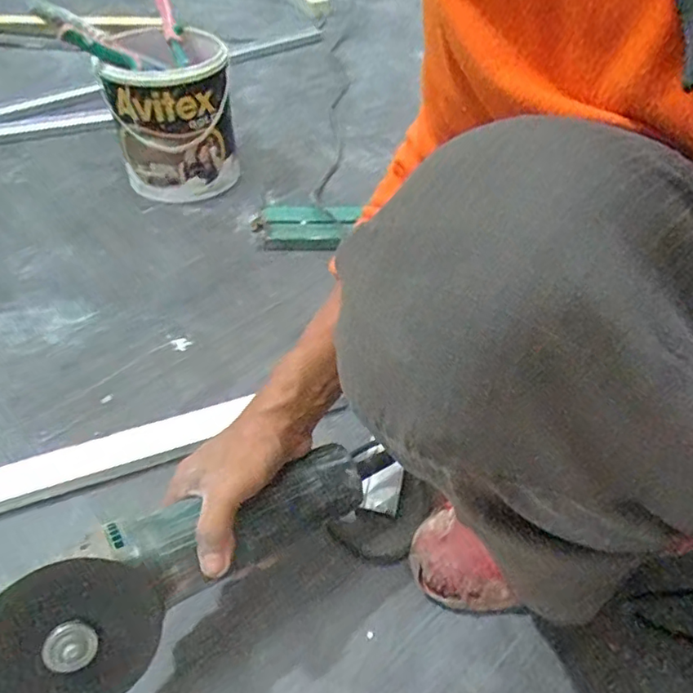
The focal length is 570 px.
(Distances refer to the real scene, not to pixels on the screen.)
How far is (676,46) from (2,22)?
1.742 metres

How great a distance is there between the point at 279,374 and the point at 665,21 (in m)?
0.303

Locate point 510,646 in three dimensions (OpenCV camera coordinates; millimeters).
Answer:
(134, 246, 459)

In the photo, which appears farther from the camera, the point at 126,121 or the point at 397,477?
the point at 126,121

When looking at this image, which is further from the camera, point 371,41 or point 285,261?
point 371,41

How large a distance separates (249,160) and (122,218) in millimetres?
227

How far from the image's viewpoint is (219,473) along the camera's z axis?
1.270ft

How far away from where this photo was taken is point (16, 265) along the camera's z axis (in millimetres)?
794

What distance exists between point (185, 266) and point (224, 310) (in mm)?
117

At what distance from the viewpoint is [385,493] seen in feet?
1.742

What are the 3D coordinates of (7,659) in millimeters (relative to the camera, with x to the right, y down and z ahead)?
(-190, 176, 312)

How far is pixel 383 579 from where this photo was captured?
1.623 ft

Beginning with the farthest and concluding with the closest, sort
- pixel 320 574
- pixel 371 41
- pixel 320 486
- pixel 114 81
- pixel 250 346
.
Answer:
pixel 371 41 > pixel 114 81 > pixel 250 346 > pixel 320 574 > pixel 320 486

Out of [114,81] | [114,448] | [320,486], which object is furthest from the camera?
[114,81]

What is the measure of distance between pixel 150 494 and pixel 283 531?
19.8 centimetres

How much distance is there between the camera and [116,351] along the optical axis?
685mm

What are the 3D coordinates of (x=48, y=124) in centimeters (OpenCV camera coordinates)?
(-53.8, -39.9, 105.5)

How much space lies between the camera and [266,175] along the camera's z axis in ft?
3.110

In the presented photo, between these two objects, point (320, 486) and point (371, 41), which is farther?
point (371, 41)

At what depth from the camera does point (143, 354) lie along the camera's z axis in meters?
0.677

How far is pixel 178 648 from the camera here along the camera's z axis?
0.443 m

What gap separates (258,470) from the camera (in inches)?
15.45

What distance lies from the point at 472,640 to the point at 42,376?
0.532 meters
